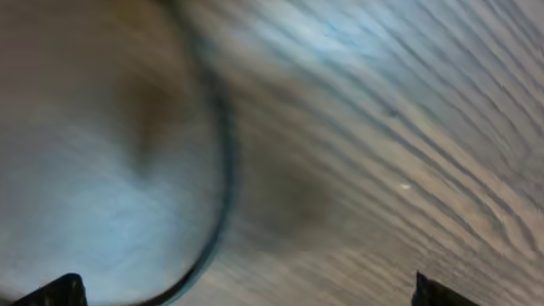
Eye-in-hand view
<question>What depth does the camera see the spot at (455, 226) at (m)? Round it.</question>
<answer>0.14</answer>
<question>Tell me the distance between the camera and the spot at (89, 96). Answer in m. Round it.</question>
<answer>0.11</answer>
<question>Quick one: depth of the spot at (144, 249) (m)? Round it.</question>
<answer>0.13</answer>
